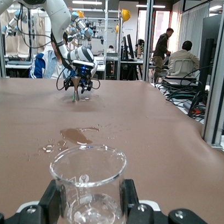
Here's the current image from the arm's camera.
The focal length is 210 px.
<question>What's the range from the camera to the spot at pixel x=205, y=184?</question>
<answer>436 millimetres</answer>
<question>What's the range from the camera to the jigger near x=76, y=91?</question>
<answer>1051 millimetres</answer>
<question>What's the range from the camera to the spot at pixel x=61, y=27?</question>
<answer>1067 millimetres</answer>
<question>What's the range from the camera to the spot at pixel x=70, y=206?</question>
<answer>131 millimetres</answer>
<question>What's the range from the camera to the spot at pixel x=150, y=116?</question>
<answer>859 millimetres</answer>
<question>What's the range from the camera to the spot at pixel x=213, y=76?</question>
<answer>575 millimetres</answer>
